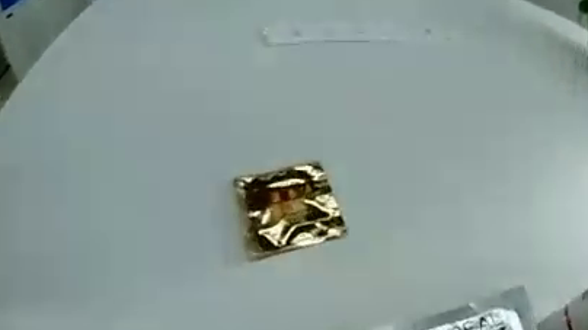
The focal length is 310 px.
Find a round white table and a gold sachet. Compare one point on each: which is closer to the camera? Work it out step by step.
Round white table: pixel (149, 105), depth ≈ 24.9 cm
Gold sachet: pixel (288, 207), depth ≈ 19.8 cm
Compare the depths: 19.8 < 24.9
Answer: gold sachet
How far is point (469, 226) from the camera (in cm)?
20.3
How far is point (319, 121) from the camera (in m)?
0.249
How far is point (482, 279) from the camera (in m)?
0.180
